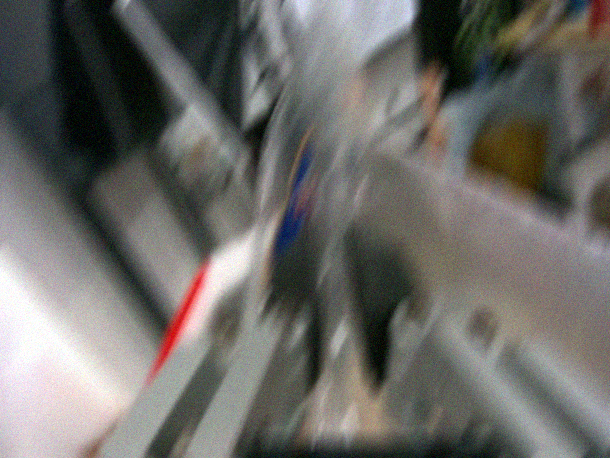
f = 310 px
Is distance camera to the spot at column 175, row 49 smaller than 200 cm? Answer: yes
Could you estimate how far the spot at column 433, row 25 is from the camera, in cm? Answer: 143.2 cm
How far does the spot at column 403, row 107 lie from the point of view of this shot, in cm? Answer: 279.9 cm
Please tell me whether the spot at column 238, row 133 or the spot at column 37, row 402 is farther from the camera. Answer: the spot at column 238, row 133
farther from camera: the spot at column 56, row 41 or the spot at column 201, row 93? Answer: the spot at column 201, row 93
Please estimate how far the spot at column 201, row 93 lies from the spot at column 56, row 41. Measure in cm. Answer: 41.8 cm
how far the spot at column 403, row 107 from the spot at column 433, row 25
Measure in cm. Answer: 140.4 cm
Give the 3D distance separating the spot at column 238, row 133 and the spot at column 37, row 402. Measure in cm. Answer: 84.7 cm
